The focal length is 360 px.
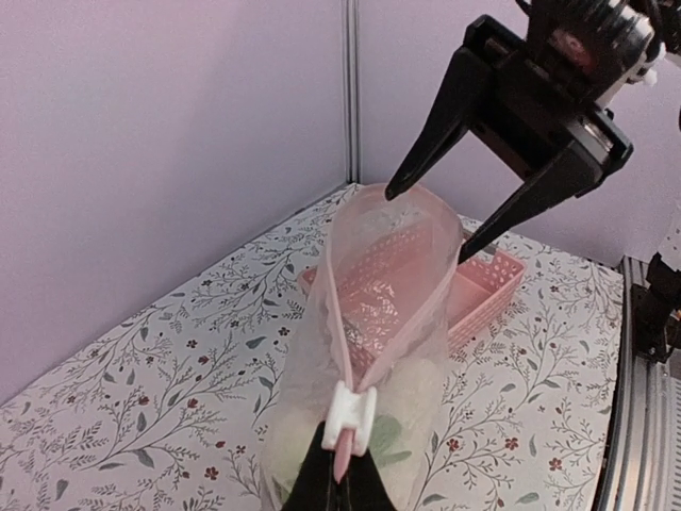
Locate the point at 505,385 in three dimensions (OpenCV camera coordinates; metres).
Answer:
(0.224, 0.179, 0.424)

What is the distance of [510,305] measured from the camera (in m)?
0.551

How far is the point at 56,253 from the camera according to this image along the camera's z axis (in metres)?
0.423

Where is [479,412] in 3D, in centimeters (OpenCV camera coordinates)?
(17.6, 20.1, 39.7)

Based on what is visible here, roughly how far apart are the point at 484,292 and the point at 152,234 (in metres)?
0.570

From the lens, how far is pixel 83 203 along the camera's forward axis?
44.1cm

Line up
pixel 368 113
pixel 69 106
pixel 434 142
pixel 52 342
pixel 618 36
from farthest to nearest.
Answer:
1. pixel 368 113
2. pixel 52 342
3. pixel 69 106
4. pixel 434 142
5. pixel 618 36

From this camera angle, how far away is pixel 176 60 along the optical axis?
483mm

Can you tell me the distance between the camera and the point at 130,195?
19.85 inches

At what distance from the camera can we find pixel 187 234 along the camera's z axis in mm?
623

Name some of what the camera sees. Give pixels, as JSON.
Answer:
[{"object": "zipper", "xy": [332, 320]}]

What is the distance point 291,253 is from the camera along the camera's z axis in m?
0.695

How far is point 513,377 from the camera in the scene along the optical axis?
1.423 feet

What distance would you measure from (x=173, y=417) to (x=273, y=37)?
0.676m

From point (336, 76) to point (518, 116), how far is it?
2.484 feet

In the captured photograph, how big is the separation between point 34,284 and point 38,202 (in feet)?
0.399

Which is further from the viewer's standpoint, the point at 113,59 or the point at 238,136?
the point at 238,136

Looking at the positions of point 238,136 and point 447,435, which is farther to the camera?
point 238,136
